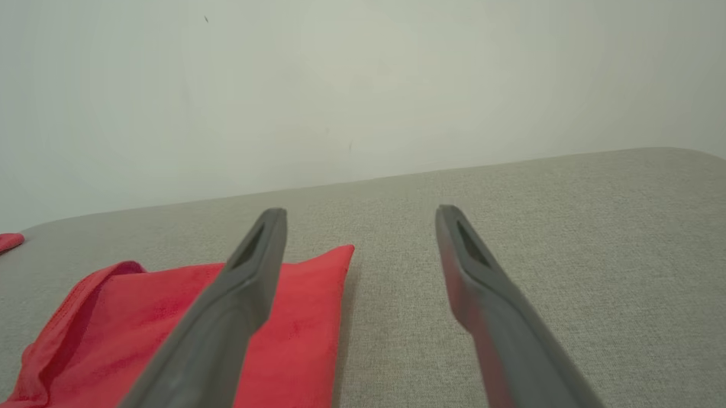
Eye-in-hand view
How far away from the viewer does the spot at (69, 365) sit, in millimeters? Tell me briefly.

235 mm, roughly.

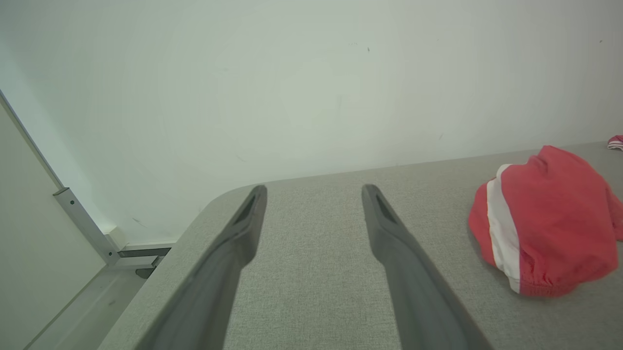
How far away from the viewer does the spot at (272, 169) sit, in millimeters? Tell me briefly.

709 mm, roughly.

